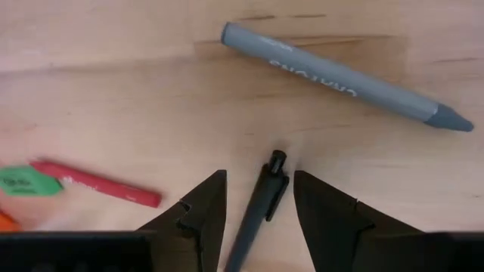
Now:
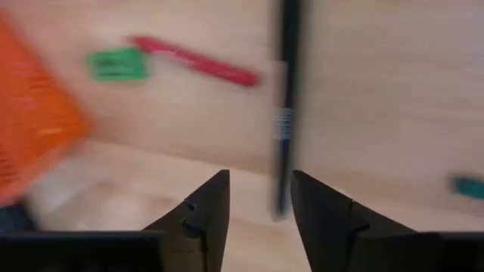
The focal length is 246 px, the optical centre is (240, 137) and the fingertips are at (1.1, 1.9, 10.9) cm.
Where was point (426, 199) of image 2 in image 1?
out of view
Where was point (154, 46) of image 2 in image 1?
[56, 170]
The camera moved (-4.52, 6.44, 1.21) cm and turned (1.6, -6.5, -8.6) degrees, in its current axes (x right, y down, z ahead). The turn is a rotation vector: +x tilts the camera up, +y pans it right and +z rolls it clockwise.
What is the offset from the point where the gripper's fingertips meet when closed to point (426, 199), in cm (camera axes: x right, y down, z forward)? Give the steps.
Same point in image 1: out of view, so can't triangulate
Depth: about 12.4 cm
Right of the camera = (x - centre x) * depth / focal length = (426 - 240) * 12.4 / 246 = 9.4 cm
Down from the camera = (y - centre y) * depth / focal length = (199 - 137) * 12.4 / 246 = 3.1 cm
From the fingertips = (right, down, depth) - fingertips = (9.4, 3.1, 12.4) - (1.1, 1.9, 10.9) = (8.3, 1.2, 1.5) cm
Between the fingers? no
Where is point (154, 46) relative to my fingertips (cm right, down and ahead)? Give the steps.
Same point in image 1: (56, 170)
Lens distortion: small
With the camera's turn undone = (56, 170) rotated by (-1.6, 6.5, 8.6) degrees = (93, 150)
Parallax in y = 150 - 46 = 104 px
Pixels from centre = 150 - 137 = 13 px
Depth = (focal length * move down - pixels from centre * move ahead) / parallax = (246 * 6.44 - 13 * 1.21) / 104 = (1584.24 - 15.73) / 104 = 1568.51 / 104 = 15.1 cm
Right of the camera = (x - centre x) * depth / focal length = (154 - 240) * 15.1 / 246 = -5.3 cm
Down from the camera = (y - centre y) * depth / focal length = (46 - 137) * 15.1 / 246 = -5.6 cm
From the fingertips = (right, down, depth) - fingertips = (-5.3, -5.6, 15.1) - (1.1, 1.9, 10.9) = (-6.4, -7.5, 4.2) cm
Between the fingers? no
